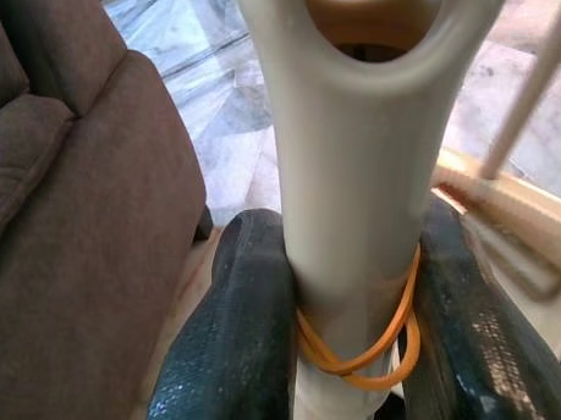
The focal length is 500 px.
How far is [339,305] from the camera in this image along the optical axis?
7.7 centimetres

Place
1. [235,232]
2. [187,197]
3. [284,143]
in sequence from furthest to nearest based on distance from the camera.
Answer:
[187,197] → [235,232] → [284,143]

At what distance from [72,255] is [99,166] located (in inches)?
5.82

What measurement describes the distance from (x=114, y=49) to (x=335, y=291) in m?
0.893

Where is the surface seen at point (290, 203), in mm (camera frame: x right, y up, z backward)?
(1, 1, -70)

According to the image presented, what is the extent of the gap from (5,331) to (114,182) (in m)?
0.277

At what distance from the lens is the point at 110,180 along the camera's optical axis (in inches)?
31.27

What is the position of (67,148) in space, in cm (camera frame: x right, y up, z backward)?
(-30.8, 9.0, -74.3)

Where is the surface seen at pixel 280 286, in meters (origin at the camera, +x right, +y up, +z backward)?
(0.000, -0.011, -0.071)

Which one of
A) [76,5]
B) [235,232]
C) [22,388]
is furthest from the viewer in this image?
[76,5]

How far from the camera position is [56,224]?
0.690 meters

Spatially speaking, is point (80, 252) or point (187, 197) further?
point (187, 197)

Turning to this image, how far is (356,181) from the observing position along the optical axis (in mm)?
63

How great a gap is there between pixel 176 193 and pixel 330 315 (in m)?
0.917

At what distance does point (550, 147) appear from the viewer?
1.032 metres

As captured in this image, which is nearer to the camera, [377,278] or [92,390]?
[377,278]

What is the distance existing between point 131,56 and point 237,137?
0.561 meters

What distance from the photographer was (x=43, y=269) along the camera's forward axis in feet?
2.166

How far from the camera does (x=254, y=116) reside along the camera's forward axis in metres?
1.478

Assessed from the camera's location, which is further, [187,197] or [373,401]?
[187,197]

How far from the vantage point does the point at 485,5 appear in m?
0.079

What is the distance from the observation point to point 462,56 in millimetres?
79
